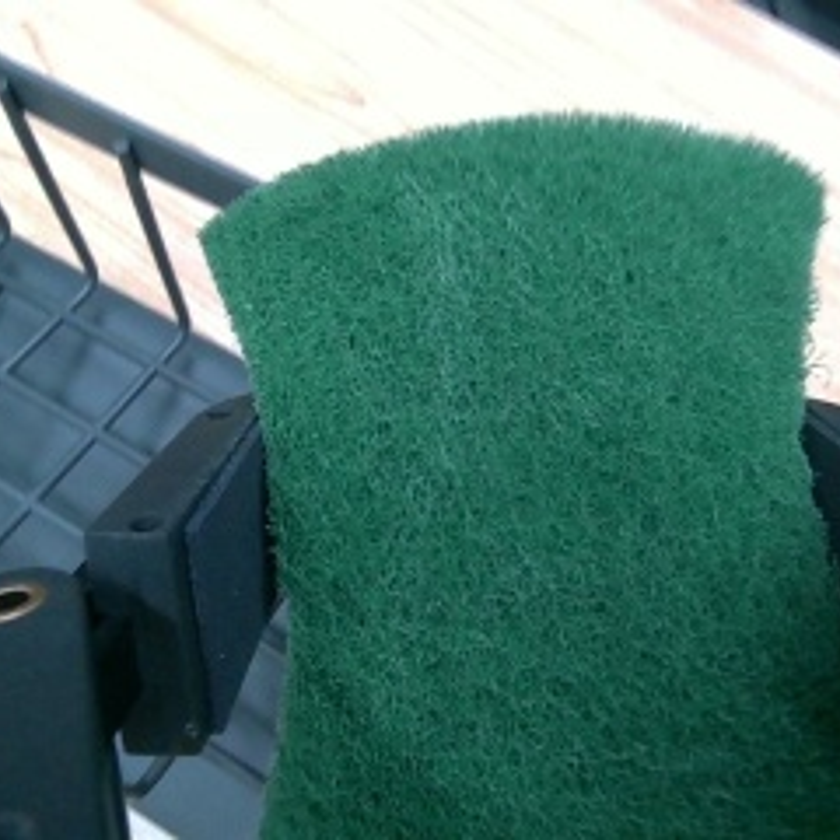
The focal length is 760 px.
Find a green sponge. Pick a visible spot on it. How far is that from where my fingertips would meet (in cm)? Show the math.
Where the fingertips would meet: at (531, 464), depth: about 11.2 cm
Green sponge: at (516, 288), depth: about 8.3 cm
Forward = object depth - fingertip depth = 8.3 - 11.2 = -2.9 cm
Right of the fingertips: about -0.4 cm
Down from the fingertips: about -2.1 cm
Straight-line distance = sqrt(forward^2 + right^2 + down^2) = sqrt((-2.9)^2 + (-0.4)^2 + (-2.1)^2) = 3.6 cm
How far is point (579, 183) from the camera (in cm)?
8.7
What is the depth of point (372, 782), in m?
0.075
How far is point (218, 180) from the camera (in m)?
0.128
